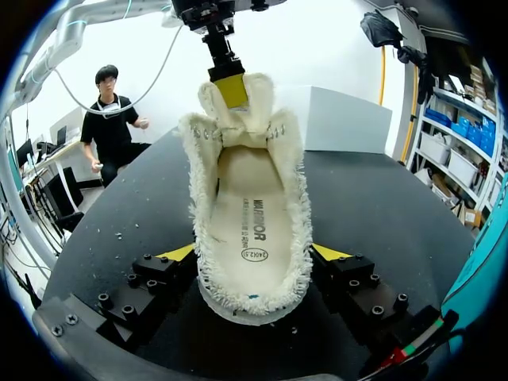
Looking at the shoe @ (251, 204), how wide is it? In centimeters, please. 7.2
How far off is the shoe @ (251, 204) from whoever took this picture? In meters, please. 0.141
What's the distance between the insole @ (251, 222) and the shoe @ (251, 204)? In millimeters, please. 19
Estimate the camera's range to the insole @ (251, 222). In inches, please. 5.0
